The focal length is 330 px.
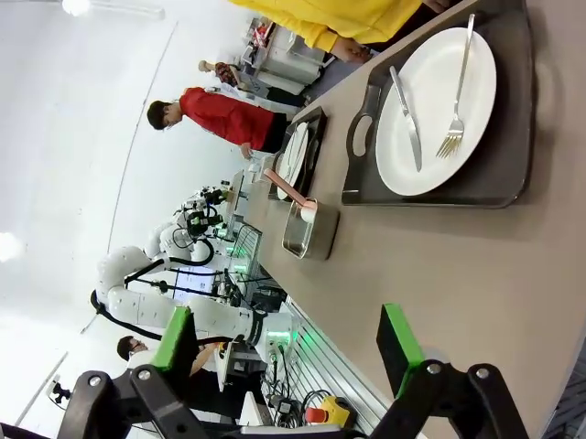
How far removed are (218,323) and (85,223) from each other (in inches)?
167.83

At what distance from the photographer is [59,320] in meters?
4.293

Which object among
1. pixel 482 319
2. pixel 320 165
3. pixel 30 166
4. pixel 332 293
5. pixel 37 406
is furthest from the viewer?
pixel 30 166

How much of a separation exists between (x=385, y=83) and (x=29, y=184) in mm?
5257

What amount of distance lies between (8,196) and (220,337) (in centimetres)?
495.1

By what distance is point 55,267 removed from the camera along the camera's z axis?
4.175 metres

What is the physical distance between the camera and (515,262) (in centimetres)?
26.6

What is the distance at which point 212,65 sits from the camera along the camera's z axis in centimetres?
430.7

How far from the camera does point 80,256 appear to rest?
14.060 ft

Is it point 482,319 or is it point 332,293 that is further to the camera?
point 332,293

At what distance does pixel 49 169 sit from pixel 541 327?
17.615ft

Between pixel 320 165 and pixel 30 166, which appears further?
pixel 30 166

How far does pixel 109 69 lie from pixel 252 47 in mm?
2128

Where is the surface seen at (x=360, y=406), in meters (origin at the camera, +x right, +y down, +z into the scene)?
(0.150, 0.406, 0.665)

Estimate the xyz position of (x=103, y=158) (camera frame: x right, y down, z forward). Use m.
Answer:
(-2.708, -0.966, 4.154)

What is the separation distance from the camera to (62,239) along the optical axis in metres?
4.156

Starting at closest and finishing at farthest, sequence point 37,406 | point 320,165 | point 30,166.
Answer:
point 320,165 < point 37,406 < point 30,166

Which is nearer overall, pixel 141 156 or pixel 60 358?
pixel 60 358

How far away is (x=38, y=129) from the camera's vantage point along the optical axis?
3732 mm

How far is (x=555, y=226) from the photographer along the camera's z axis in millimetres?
230

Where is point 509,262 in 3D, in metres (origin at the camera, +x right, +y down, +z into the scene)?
(0.208, 0.035, 0.274)

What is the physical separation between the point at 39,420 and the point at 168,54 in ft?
15.979

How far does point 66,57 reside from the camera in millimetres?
3650
